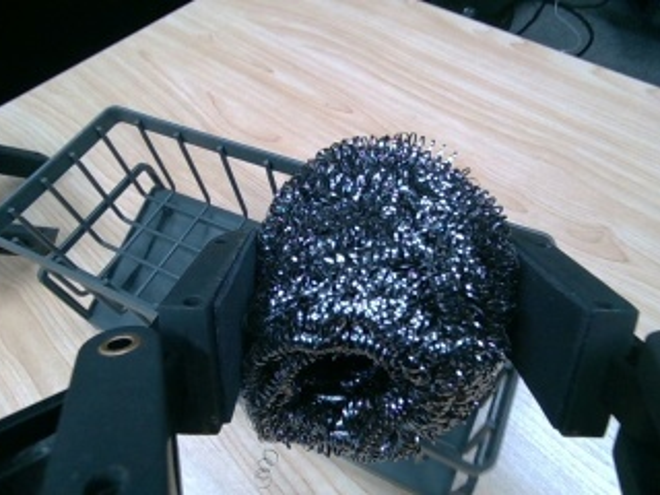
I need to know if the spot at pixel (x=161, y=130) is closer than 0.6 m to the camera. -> Yes.
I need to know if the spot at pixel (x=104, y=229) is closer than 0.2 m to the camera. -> No.
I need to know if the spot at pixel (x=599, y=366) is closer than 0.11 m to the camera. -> Yes.
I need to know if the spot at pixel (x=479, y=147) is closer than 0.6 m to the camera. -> Yes.
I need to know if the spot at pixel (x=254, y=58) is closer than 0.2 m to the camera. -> No.
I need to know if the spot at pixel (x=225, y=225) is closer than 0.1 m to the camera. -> No.
